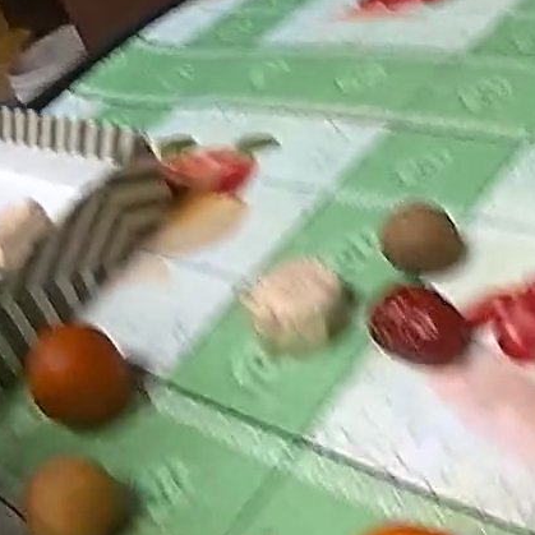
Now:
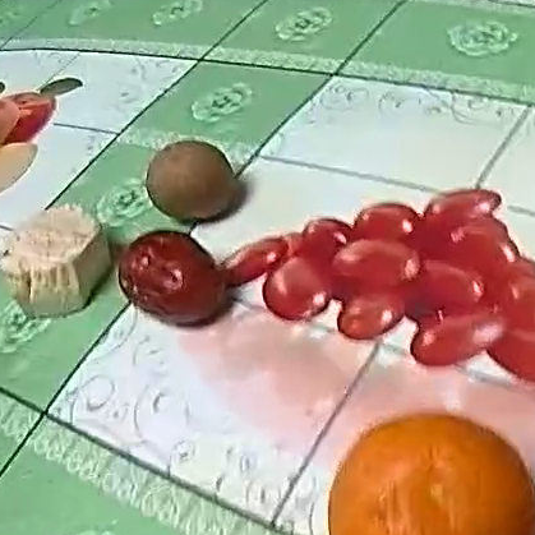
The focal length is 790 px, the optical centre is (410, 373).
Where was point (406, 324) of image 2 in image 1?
out of view
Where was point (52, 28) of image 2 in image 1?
[233, 88]
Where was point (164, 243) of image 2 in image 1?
[415, 296]
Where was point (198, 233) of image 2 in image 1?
[437, 287]
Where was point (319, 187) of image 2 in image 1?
[532, 245]
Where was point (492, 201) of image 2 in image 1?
out of view
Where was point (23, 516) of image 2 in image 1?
[292, 532]
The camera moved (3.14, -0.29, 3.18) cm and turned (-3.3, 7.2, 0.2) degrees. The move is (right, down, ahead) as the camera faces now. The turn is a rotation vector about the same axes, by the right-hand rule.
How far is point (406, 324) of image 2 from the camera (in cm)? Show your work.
In image 1: out of view, so can't triangulate
Depth ≈ 17.2 cm
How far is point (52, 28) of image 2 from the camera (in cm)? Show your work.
In image 1: (233, 88)
Lens distortion: too large to triangulate
Depth ≈ 31.1 cm
